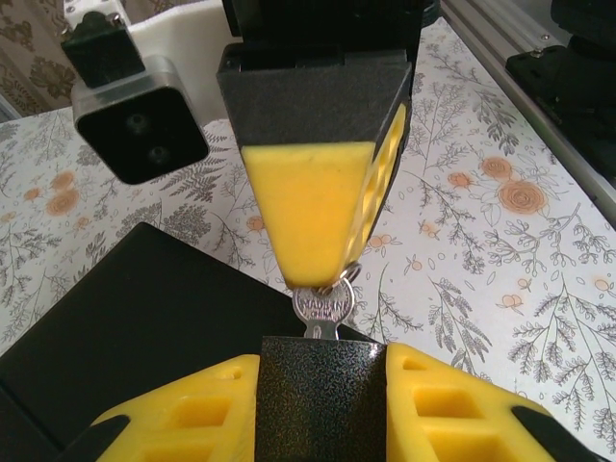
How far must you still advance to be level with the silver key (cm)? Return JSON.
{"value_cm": 1.2}
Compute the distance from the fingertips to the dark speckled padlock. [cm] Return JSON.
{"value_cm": 1.2}
